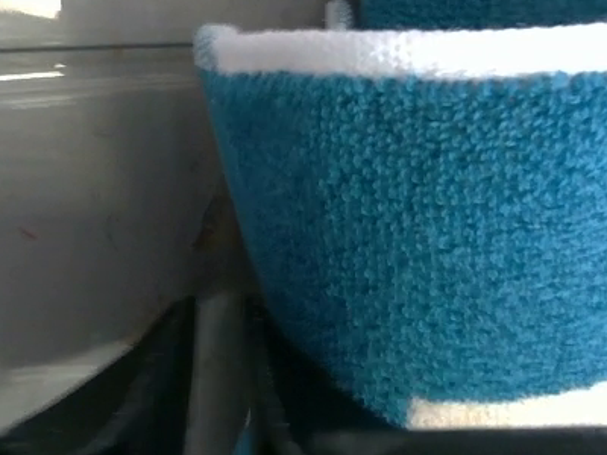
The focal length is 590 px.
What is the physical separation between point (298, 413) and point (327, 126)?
38mm

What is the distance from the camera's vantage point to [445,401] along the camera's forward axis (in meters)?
0.11

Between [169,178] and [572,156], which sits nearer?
[572,156]

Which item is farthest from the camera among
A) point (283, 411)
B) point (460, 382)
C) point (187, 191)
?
point (187, 191)

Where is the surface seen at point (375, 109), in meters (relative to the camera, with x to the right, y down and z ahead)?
(0.009, -0.016, 0.078)

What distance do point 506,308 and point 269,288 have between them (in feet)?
0.13

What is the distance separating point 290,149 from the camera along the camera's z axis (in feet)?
0.28

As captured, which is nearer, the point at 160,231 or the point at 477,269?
the point at 477,269

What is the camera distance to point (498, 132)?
8.0 cm

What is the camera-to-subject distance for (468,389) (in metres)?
0.11

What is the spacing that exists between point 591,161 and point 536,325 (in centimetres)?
3.0

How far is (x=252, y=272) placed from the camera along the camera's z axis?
14.5 centimetres

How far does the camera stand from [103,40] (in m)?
0.10

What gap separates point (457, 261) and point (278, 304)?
0.03 metres

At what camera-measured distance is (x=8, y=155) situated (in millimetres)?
100

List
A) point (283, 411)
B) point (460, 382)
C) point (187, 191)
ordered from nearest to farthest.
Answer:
point (283, 411) < point (460, 382) < point (187, 191)

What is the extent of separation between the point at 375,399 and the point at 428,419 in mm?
11

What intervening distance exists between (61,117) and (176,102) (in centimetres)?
2.3

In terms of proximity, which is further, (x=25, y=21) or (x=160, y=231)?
(x=160, y=231)

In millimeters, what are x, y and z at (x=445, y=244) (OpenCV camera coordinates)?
(21, 2, 89)

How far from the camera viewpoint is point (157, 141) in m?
0.12

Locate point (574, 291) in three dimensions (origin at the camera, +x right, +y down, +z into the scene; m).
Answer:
(0.042, 0.010, 0.097)

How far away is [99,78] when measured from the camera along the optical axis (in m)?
0.10
